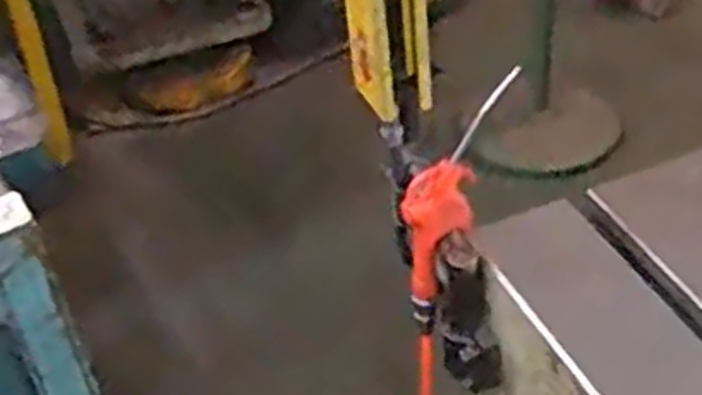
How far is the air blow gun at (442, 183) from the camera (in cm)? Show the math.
Edge pixels: (516, 65), (424, 339)
Physical size ≈ 26.6 cm
Apparent size = √((516 − 424)² + (339 − 65)²) = 289 px
Focal length ≈ 990 px
Distance from the camera = focal length × physical size ÷ apparent size = 990 × 26.6 ÷ 289 = 91.1 cm
